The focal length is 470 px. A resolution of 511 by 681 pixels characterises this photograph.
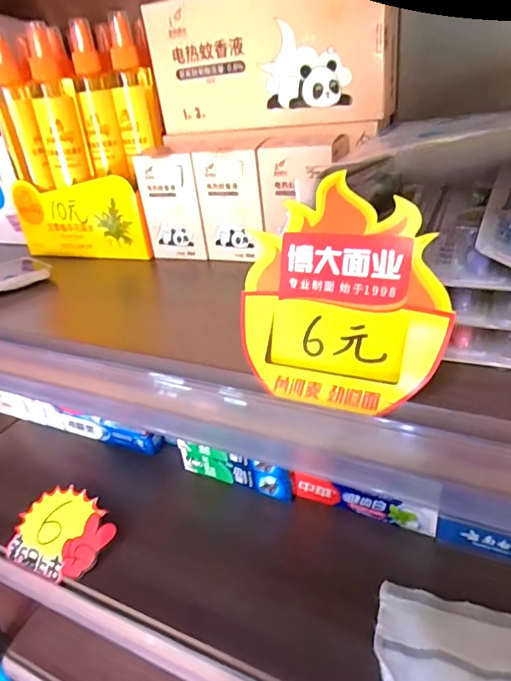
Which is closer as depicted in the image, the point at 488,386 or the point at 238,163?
the point at 488,386

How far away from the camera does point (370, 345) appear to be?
266 millimetres

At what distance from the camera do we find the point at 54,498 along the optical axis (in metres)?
0.674

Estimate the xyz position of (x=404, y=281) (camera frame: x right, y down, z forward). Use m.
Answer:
(0.080, -0.032, 0.253)

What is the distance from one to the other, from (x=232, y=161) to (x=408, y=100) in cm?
18.4

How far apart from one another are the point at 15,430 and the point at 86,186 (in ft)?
1.897

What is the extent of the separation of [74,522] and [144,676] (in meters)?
0.414

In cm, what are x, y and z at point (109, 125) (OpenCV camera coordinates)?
(-15.6, -23.0, 50.2)

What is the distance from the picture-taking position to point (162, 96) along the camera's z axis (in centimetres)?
48.5

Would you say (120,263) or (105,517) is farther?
(105,517)

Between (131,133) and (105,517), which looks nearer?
(131,133)

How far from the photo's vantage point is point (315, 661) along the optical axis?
0.675 meters

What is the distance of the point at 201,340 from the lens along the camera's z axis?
526 millimetres

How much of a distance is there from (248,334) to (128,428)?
1.821 ft

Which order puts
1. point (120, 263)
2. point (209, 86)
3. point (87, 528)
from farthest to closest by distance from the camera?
point (87, 528) > point (120, 263) > point (209, 86)

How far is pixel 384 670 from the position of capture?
1.534ft

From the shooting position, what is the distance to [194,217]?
471mm

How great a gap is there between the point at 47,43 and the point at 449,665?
73.3 centimetres

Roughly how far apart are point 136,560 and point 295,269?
0.539m

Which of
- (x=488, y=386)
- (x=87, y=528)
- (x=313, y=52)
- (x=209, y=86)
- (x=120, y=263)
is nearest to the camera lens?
(x=488, y=386)

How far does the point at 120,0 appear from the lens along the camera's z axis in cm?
51.8

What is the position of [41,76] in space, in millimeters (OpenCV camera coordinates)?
(-213, -263, 467)

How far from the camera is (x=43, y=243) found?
1.807 ft
